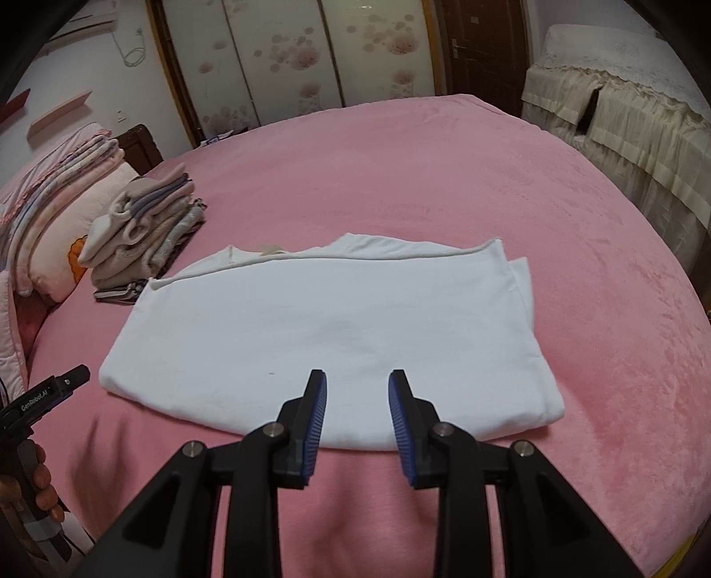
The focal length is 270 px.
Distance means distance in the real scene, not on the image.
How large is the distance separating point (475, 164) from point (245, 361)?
0.49 metres

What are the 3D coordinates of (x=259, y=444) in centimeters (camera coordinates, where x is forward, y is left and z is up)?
(6.8, 2.8, -4.0)

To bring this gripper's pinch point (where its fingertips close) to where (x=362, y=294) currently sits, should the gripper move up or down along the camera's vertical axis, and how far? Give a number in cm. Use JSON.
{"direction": "up", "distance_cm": 4.9}

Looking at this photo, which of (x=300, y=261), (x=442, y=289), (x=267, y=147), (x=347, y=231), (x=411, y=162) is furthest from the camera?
(x=267, y=147)

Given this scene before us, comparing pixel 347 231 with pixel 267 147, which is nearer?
pixel 347 231

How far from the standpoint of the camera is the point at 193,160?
112.7cm

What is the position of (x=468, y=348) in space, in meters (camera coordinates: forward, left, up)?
(0.202, -0.089, -0.033)

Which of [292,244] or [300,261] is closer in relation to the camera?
[300,261]

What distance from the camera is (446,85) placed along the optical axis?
1.81m

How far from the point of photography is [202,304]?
297mm

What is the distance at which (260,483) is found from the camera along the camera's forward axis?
54 millimetres

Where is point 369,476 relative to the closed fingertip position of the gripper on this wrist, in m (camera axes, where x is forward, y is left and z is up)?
(0.028, -0.008, -0.078)

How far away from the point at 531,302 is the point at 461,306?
0.230 feet

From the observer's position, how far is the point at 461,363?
0.643ft

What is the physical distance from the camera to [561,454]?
13.6 centimetres

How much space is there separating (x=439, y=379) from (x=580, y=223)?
315 millimetres

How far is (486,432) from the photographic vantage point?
0.16m

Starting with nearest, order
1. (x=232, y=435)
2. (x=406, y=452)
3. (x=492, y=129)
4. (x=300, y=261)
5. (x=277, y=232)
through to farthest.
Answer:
(x=406, y=452) → (x=232, y=435) → (x=300, y=261) → (x=277, y=232) → (x=492, y=129)

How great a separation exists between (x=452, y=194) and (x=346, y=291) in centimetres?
23.0

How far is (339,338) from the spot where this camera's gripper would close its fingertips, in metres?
0.10

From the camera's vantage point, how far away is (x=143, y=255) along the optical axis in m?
0.36

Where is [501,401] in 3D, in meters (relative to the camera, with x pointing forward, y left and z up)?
(0.167, -0.104, -0.068)

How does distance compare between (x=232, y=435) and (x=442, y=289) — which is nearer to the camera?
(x=232, y=435)

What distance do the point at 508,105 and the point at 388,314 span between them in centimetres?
294.6

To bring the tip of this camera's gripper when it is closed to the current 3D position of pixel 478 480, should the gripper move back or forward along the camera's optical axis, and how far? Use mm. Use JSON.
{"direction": "back", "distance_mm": 76}

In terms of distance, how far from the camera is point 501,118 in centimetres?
63.8

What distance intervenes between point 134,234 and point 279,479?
474mm
